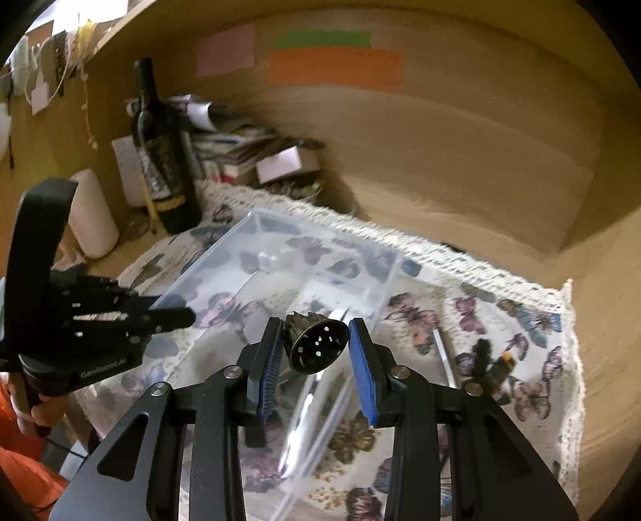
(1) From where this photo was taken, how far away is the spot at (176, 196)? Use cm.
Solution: 32.6 cm.
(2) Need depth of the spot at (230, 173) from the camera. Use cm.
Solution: 34.0 cm.
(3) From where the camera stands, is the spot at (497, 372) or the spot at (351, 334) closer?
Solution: The spot at (351, 334).
